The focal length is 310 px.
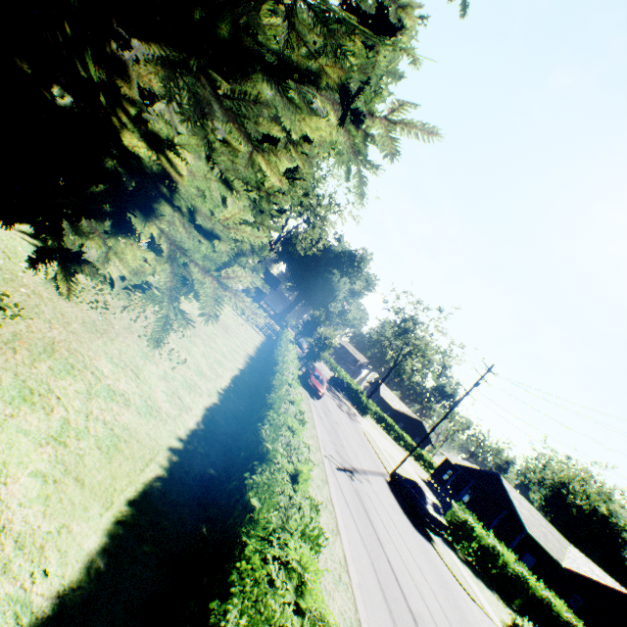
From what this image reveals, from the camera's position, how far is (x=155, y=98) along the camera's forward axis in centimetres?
505

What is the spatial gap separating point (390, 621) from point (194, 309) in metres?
15.3

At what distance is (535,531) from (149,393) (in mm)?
34183

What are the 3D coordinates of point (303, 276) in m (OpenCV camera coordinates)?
(-2.26, -8.08, 68.94)

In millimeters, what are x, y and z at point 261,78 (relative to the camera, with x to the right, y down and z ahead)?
(-678, -3035, 4055)

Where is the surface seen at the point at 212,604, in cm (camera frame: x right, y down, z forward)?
(-85, 243, 262)

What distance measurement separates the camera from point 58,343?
246 inches

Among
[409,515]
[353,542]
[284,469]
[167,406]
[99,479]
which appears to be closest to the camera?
[99,479]

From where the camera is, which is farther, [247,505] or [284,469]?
[284,469]

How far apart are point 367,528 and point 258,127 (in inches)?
513

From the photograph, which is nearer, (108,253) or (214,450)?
(108,253)

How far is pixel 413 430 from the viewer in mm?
67500

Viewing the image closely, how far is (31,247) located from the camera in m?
8.56

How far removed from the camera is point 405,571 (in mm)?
11000

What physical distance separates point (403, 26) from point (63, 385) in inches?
735

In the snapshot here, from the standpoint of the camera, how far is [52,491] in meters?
3.94

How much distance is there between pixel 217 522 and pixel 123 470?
195 cm

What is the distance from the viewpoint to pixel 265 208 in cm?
636

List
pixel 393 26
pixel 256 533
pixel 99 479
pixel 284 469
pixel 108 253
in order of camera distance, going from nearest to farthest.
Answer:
pixel 256 533, pixel 108 253, pixel 99 479, pixel 284 469, pixel 393 26

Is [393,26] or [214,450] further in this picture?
[393,26]

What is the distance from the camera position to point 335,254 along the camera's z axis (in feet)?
254

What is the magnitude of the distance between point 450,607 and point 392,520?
3.66m

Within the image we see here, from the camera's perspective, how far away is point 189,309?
16.8m
